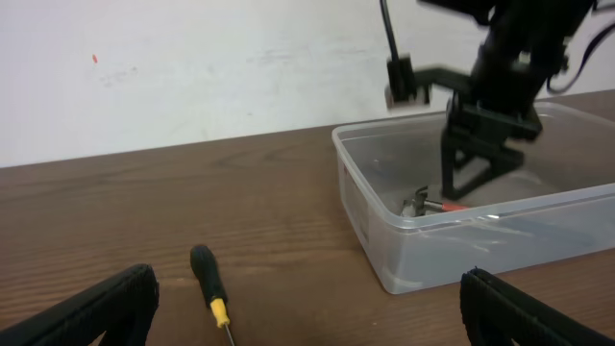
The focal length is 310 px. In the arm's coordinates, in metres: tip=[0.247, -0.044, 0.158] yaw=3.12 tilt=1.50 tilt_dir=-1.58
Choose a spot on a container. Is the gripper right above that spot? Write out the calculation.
Container: pixel (539, 219)
Where the gripper would land: below the image
Error right in the image ≈ 0.192 m
Error up in the image ≈ 0.144 m
Image right, in the arm's axes = (cos(yaw), sin(yaw)) = (cos(3.12), sin(3.12)) = (-1.000, 0.022)
Image up, in the arm's axes = (-sin(yaw), cos(yaw)) = (-0.022, -1.000)
Move = error right × image right + error up × image up = 0.192 × (-1.000, 0.022) + 0.144 × (-0.022, -1.000) = (-0.195, -0.140) m
Goal = tip + move = (0.247, -0.044) + (-0.195, -0.140) = (0.052, -0.184) m
Distance to move = √((-0.195)² + (-0.140)²) = 0.240 m
Lined up (within 0.02 m)? 0.240 ≥ 0.02, so no
